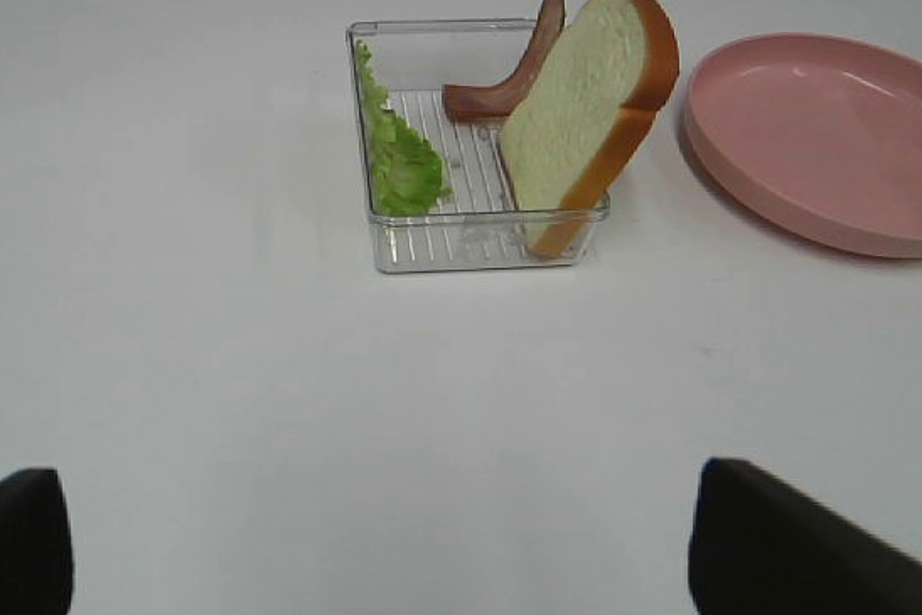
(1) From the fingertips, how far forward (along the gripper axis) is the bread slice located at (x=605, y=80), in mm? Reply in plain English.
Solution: For the fingertips to be even with the bread slice located at (x=605, y=80), the arm must advance 348 mm.
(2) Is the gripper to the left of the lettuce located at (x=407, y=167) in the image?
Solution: Yes
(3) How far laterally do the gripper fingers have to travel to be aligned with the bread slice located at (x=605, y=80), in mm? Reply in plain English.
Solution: Lining my fingers up with the bread slice located at (x=605, y=80) takes a sideways move of 124 mm right.
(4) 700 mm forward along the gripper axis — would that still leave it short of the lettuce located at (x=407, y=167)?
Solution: No
